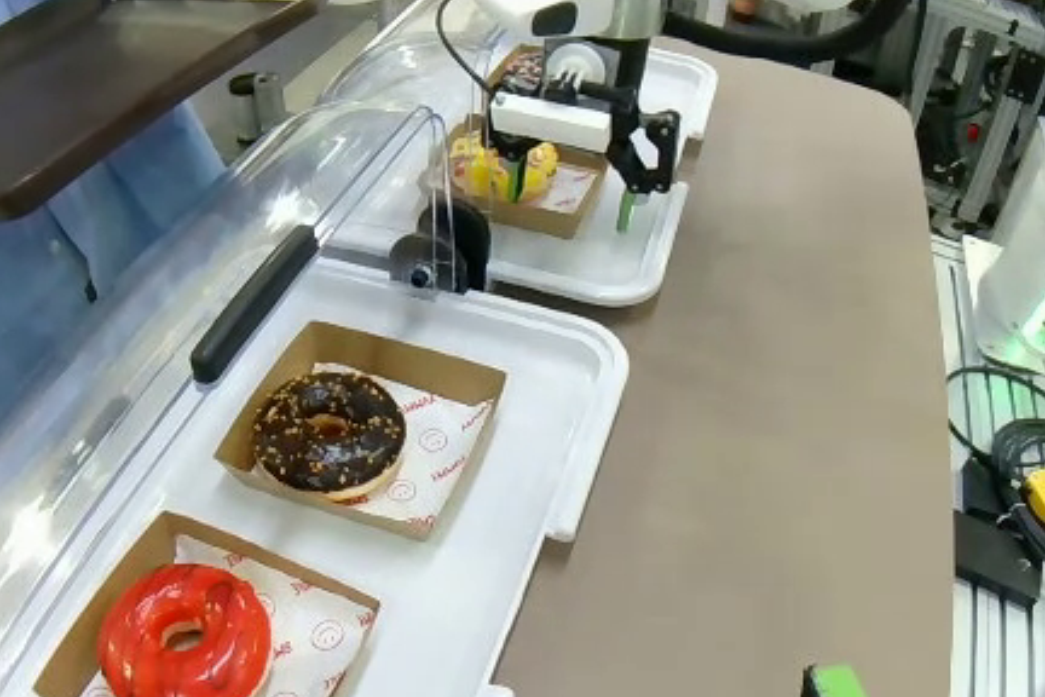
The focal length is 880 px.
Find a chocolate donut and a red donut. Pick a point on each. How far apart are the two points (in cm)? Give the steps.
Chocolate donut: at (330, 431), depth ≈ 52.2 cm
Red donut: at (180, 681), depth ≈ 40.5 cm
Offset in the image plane ≈ 13.7 cm
Depth offset = 52.2 - 40.5 = 11.7 cm
Distance = sqrt(offset in the image plane^2 + depth offset^2) = sqrt(13.7^2 + 11.7^2) = 18.0 cm
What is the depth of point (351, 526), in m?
0.508
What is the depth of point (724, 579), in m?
0.501
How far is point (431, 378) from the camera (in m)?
0.571
